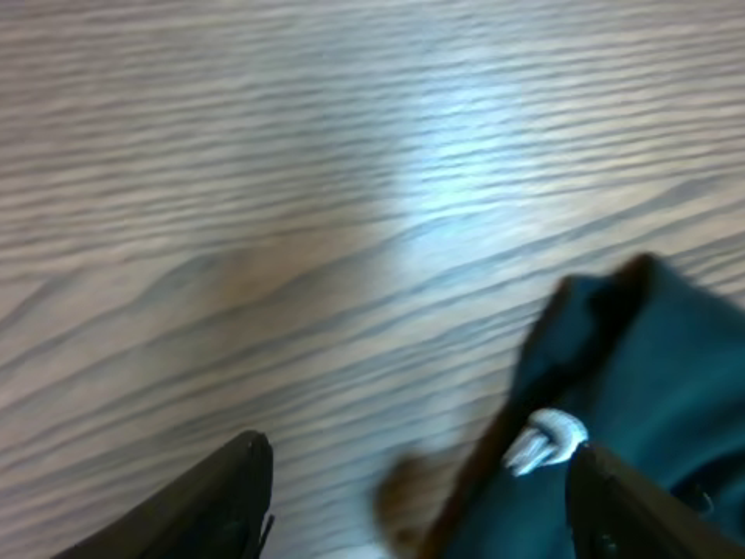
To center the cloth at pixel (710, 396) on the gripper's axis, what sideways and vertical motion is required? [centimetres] Right 10.4 cm / down 4.5 cm.
